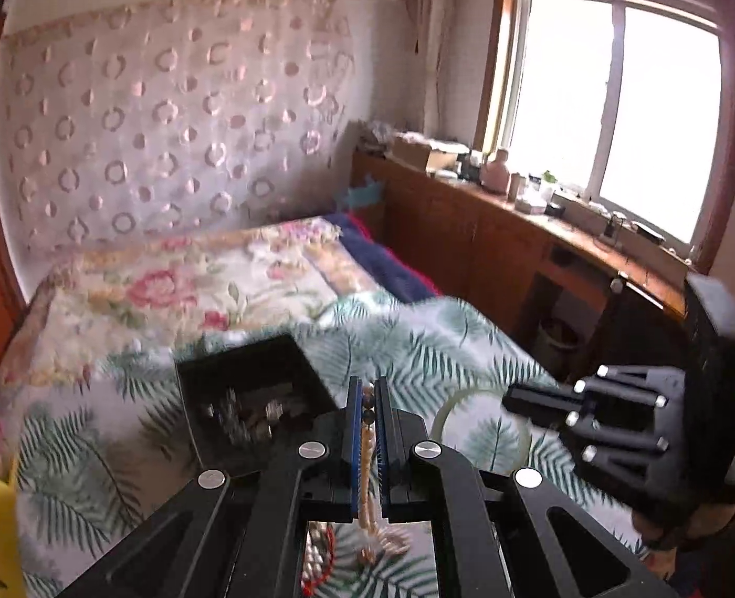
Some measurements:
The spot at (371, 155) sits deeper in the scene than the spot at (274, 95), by 0.38 m.
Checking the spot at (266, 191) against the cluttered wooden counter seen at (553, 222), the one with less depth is the cluttered wooden counter seen at (553, 222).
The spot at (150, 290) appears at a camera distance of 0.90 m.
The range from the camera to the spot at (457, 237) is 1.58 m.
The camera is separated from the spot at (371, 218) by 1.94 m.
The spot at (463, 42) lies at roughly 1.55 m from the camera.
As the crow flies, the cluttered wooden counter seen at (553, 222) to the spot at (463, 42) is 1.37 m.
